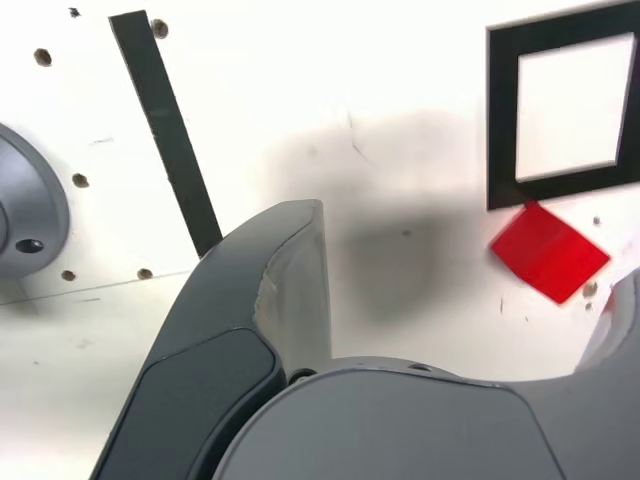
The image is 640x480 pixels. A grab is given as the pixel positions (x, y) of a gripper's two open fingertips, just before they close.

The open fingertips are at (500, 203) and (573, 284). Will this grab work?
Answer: Yes

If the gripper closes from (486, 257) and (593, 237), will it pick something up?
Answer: Yes

